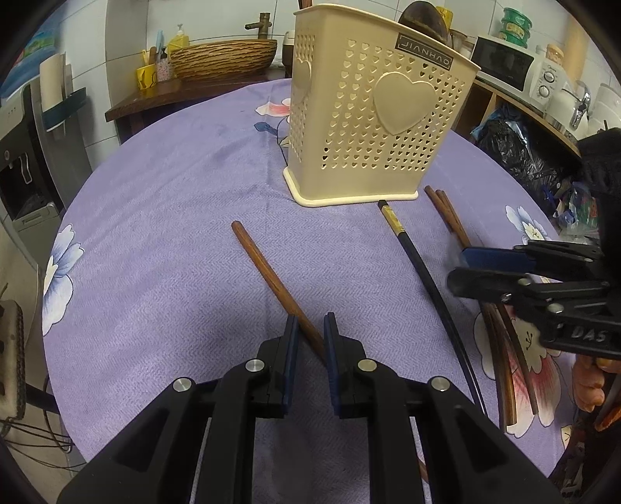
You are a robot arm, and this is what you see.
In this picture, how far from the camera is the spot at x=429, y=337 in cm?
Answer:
13.4cm
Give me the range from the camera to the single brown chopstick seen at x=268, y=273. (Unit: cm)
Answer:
14.4cm
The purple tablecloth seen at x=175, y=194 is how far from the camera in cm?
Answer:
18.1cm
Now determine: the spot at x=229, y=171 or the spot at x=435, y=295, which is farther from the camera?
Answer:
The spot at x=229, y=171
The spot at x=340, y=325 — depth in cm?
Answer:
13.3cm
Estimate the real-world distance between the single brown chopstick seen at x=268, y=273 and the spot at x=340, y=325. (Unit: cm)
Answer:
5.3cm
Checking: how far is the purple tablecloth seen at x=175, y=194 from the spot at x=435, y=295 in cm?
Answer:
22.6cm
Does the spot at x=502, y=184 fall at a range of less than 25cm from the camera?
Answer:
No
